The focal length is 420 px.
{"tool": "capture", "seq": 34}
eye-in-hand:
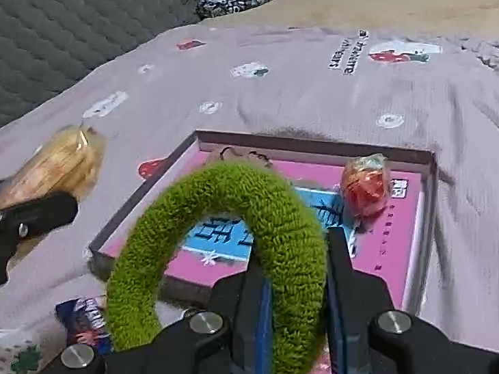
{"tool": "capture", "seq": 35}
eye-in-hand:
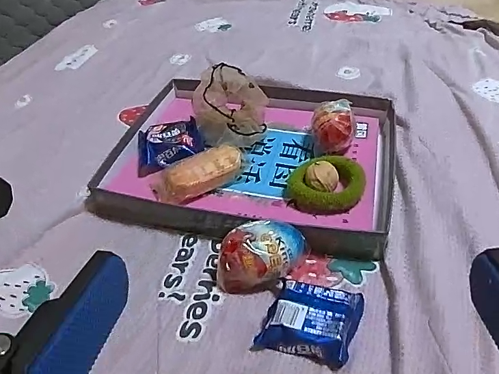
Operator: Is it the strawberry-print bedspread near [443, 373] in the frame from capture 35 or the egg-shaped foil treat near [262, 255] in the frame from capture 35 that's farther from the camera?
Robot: Of the strawberry-print bedspread near [443, 373] in the frame from capture 35 and the egg-shaped foil treat near [262, 255] in the frame from capture 35, the one with the larger depth is the egg-shaped foil treat.
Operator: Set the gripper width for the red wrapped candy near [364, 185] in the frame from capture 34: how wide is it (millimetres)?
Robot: The breadth of the red wrapped candy near [364, 185] in the frame from capture 34 is about 48 millimetres.
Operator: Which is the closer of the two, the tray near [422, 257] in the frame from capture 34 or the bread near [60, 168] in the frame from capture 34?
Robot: Between the tray near [422, 257] in the frame from capture 34 and the bread near [60, 168] in the frame from capture 34, the one closer to the camera is the bread.
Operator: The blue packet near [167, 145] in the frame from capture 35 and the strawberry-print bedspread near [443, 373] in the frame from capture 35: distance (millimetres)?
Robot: The direct distance between the blue packet near [167, 145] in the frame from capture 35 and the strawberry-print bedspread near [443, 373] in the frame from capture 35 works out to 361 millimetres.
